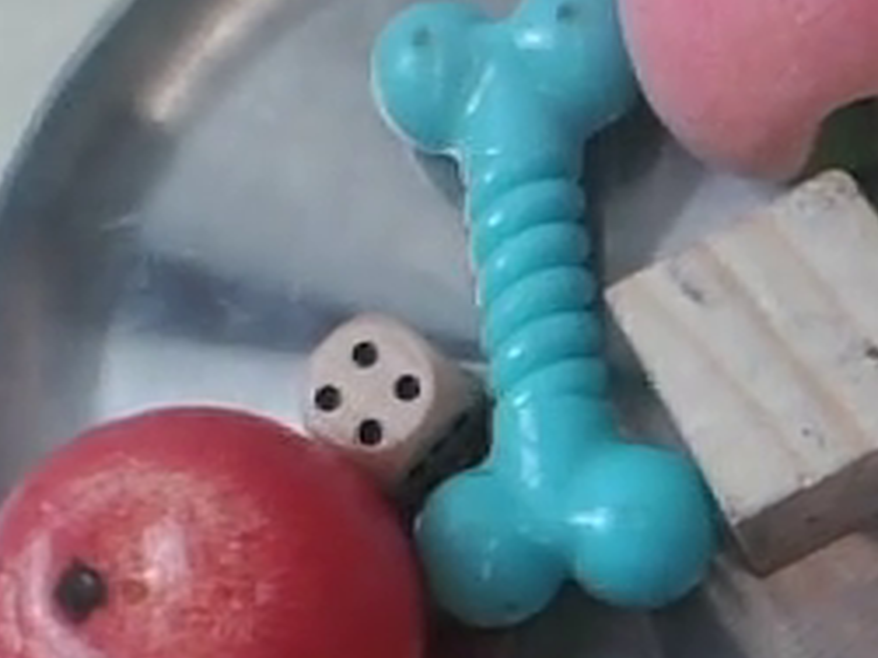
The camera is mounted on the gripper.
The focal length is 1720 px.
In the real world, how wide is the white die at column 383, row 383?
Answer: 0.026 meters
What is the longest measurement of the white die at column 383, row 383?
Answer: 0.037 meters
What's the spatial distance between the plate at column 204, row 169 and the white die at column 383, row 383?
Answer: 0.088 meters
